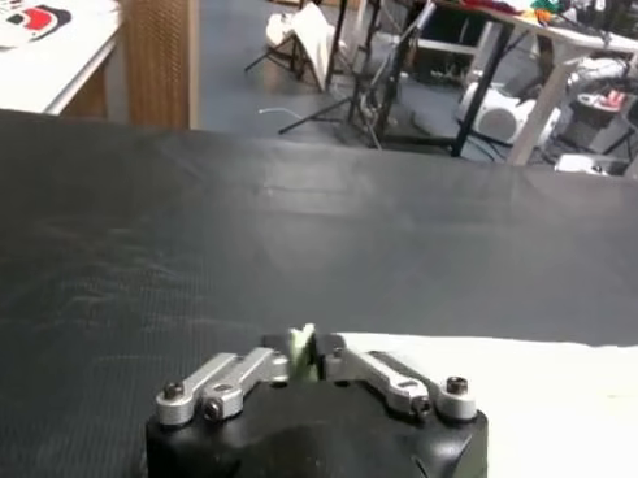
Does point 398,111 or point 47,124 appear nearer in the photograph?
point 47,124

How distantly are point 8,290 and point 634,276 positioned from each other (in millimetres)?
432

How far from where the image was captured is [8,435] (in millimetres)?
159

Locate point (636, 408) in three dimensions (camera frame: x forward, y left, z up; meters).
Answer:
(0.241, -0.169, -0.091)

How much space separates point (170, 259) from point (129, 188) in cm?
8.3

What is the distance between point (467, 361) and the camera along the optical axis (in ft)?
0.79

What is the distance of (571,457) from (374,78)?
2.01m

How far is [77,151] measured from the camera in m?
0.33

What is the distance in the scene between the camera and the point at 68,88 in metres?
0.50

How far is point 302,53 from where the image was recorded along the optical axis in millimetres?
3042

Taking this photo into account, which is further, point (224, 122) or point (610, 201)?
point (224, 122)

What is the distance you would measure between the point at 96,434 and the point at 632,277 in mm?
382

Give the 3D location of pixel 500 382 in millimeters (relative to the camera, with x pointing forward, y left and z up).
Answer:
(235, -97, -77)

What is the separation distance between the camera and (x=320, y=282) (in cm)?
27.0

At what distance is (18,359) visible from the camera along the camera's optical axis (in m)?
0.18

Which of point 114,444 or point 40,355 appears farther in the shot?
point 40,355

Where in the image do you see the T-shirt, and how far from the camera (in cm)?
[545,391], 23.7 cm

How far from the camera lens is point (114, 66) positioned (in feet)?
2.77
